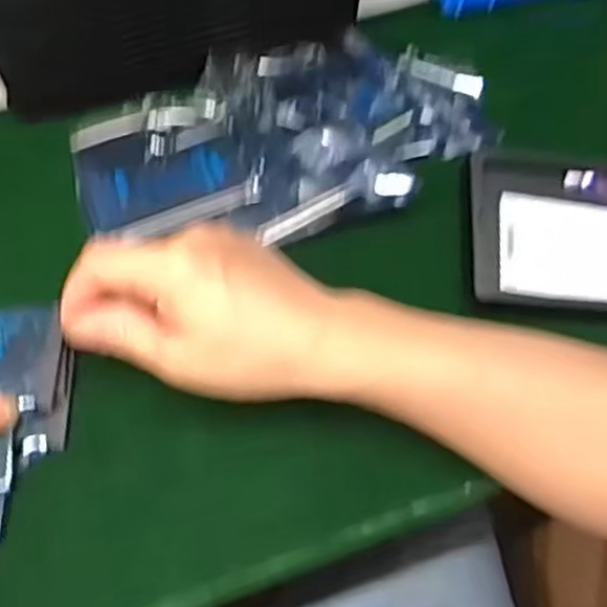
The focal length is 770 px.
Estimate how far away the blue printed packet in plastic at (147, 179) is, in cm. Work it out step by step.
Opposite edges: (72, 170), (248, 170)
Real size ≈ 9.9 cm
Apparent size = 248 - 72 = 176 px
Depth = focal length * real size / apparent size = 770 * 9.9 / 176 = 43.3 cm
